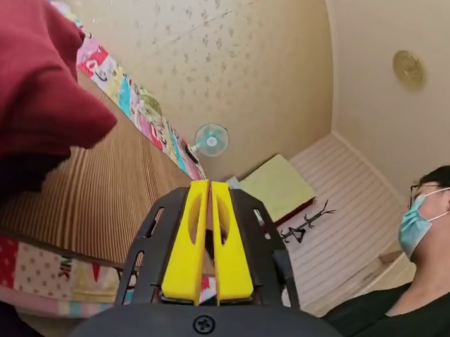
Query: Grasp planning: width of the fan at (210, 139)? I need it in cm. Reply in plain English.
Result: The real width of the fan at (210, 139) is roughly 43.3cm.
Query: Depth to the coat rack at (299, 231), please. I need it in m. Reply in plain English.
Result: Along the camera's viewing axis, the coat rack at (299, 231) is 2.846m out.
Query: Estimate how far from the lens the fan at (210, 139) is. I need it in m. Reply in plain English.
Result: Seen from the camera, the fan at (210, 139) lies at a depth of 2.166m.
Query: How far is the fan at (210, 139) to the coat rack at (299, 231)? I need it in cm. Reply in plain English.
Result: Measured in 3D, the distance from the fan at (210, 139) to the coat rack at (299, 231) is 216.8cm.
